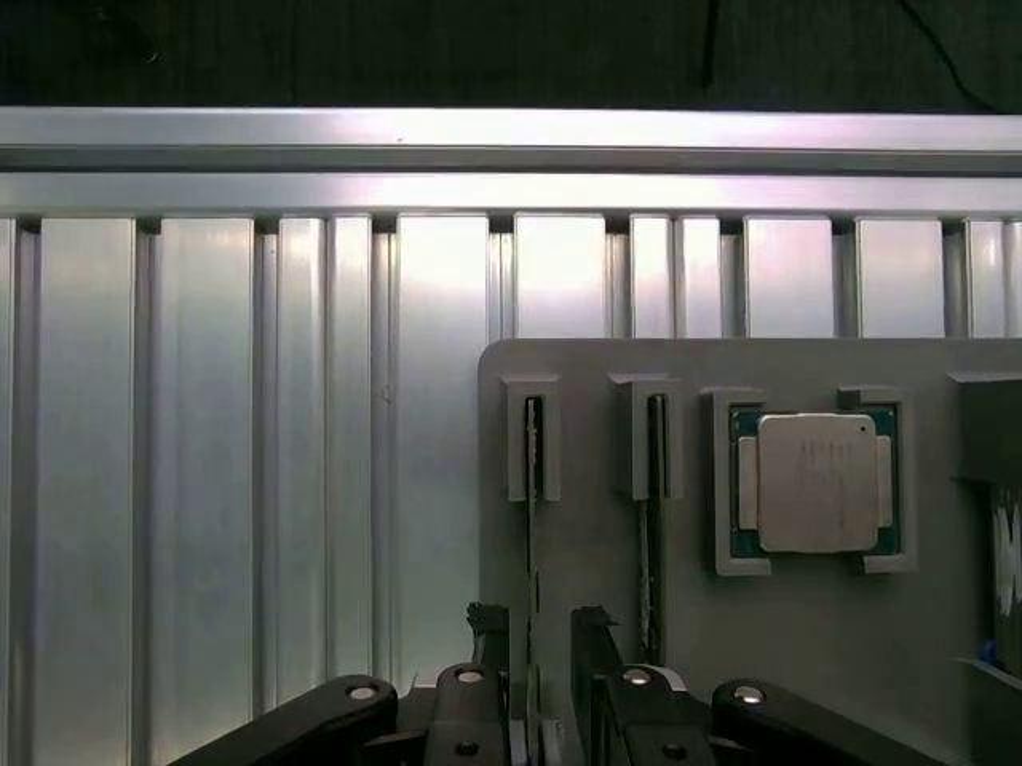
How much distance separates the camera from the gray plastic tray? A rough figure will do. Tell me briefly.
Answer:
That's 21 cm.
